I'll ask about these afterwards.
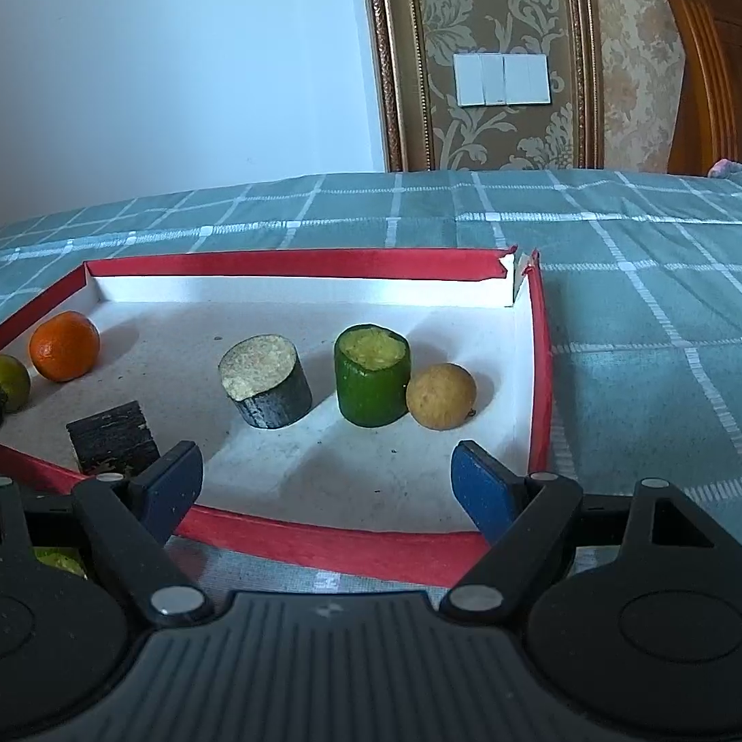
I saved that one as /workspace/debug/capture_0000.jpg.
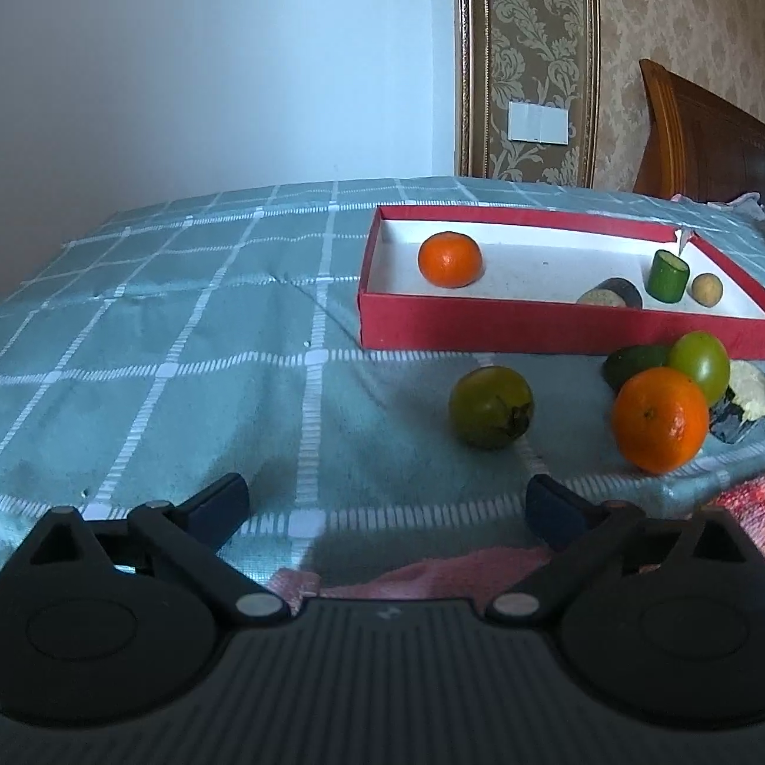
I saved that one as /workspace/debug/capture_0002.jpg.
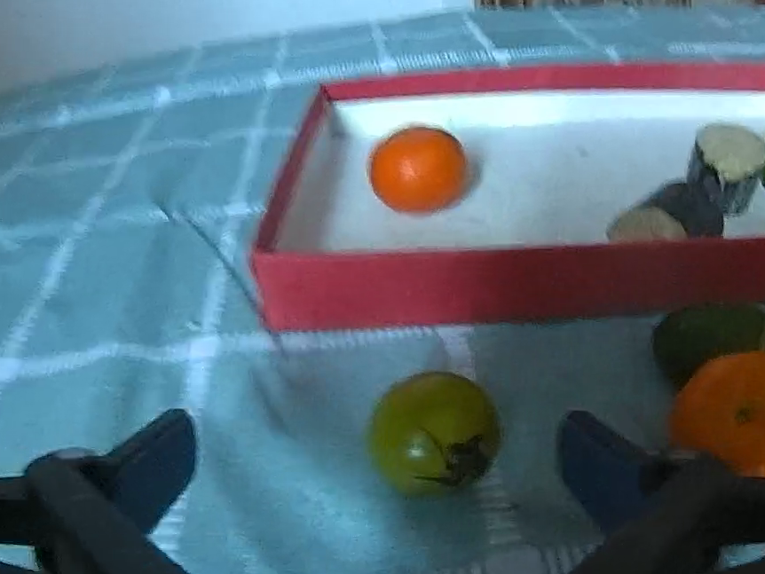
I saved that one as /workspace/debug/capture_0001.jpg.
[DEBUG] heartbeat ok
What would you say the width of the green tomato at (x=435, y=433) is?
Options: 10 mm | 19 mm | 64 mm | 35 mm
35 mm
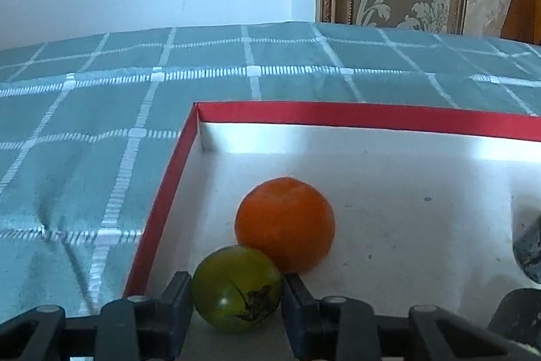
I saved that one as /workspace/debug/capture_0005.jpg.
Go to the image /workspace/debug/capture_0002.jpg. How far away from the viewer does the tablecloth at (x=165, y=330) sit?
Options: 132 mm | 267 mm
267 mm
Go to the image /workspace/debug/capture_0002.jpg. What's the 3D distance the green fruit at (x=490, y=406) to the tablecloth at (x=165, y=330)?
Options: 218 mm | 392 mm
218 mm
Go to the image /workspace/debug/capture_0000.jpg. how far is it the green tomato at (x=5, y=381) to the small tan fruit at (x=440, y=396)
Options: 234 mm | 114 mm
234 mm
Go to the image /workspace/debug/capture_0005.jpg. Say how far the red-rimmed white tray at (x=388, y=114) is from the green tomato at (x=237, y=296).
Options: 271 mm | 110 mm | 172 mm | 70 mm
172 mm
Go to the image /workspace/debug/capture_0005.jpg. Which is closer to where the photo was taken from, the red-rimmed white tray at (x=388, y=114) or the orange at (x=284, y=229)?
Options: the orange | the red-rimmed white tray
the orange
